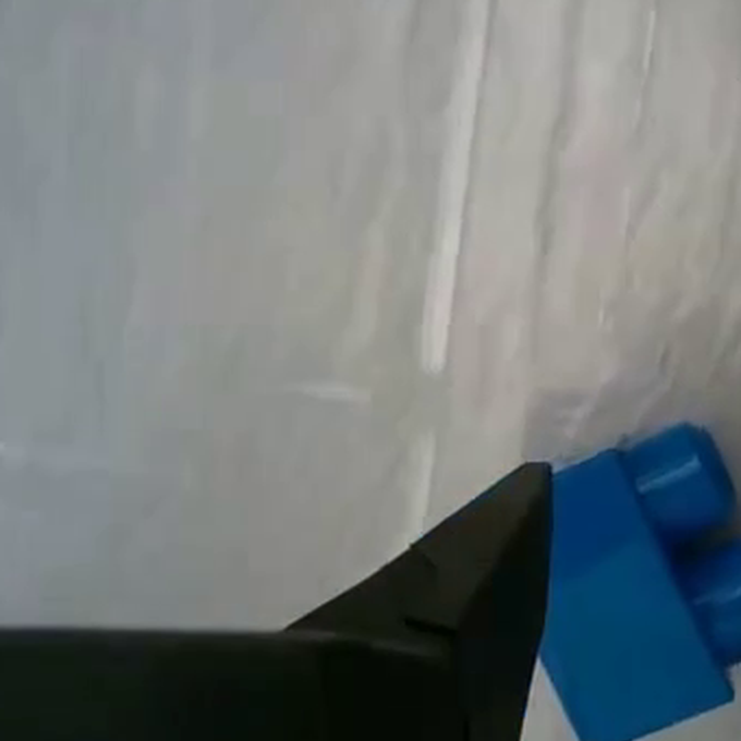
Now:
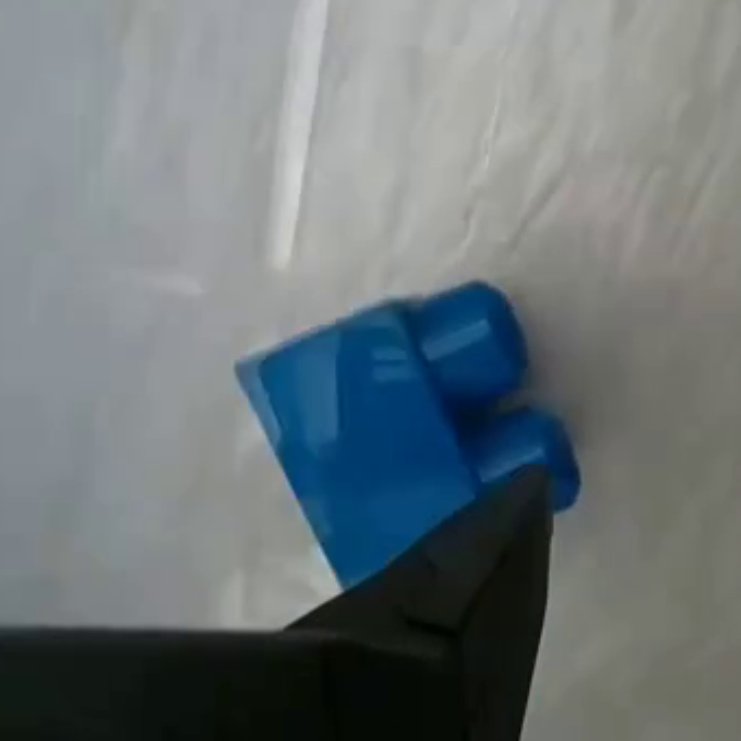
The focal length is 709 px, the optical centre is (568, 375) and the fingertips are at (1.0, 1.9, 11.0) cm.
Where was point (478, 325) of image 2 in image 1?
[688, 462]
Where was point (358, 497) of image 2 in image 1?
[589, 650]
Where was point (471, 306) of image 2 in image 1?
[679, 444]
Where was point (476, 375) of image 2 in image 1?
[687, 508]
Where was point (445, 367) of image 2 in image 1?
[658, 501]
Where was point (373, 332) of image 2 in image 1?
[592, 475]
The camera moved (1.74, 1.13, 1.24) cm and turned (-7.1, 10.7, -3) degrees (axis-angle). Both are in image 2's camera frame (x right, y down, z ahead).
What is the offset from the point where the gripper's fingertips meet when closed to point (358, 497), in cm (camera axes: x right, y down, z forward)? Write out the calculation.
In image 1: (589, 650)
Lens distortion: small
Corrected for the turn = (589, 650) rotated by (7.1, -10.7, 3) degrees = (445, 553)
Disparity in x = 445 − 358 = 87 px
Pixels from centre = 445 − 568 = -123 px
Depth = (focal length × move right − pixels from centre × move ahead) ÷ disparity = (709 × 1.74 − (-123) × 1.24) ÷ 87 = (1233.66 − (-152.52)) ÷ 87 = 1386.18 ÷ 87 = 15.9 cm
Right of the camera = (x − centre x) × depth ÷ focal length = (358 − 568) × 15.9 ÷ 709 = -4.7 cm
Down from the camera = (y − centre y) × depth ÷ focal length = (497 − 375) × 15.9 ÷ 709 = 2.7 cm
Offset = (right, down, depth) − fingertips = (-4.7, 2.7, 15.9) − (1.0, 1.9, 11.0) = (-5.7, 0.8, 4.9) cm
Would closing now pinch that exact spot? no
